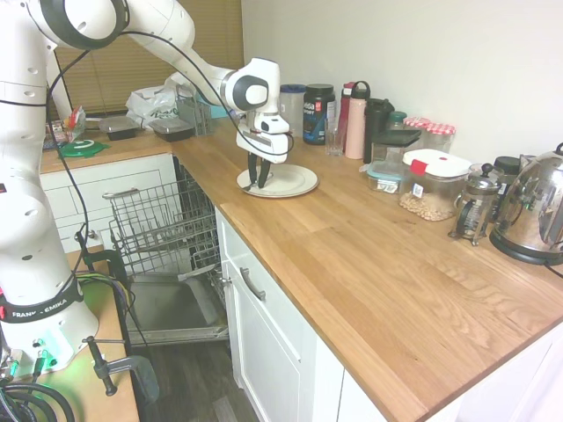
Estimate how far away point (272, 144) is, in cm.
92.1
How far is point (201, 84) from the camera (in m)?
0.88
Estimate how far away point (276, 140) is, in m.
0.91
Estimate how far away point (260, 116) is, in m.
0.92
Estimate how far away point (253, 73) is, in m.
0.85
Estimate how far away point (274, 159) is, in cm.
92.9
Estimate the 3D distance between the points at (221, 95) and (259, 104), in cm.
9.4
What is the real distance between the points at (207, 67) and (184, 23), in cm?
21.7
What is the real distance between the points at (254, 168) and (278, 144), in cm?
15.7
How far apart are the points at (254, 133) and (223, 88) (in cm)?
15.8
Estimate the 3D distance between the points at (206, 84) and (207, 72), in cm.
3.0
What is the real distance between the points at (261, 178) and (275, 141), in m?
0.14
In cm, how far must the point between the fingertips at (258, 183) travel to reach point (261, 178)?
4.3
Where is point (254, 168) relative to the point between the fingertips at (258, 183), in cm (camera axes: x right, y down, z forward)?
-1.0, -4.5, -0.3
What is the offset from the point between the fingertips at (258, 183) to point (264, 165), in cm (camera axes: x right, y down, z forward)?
2.2, -4.5, -6.3
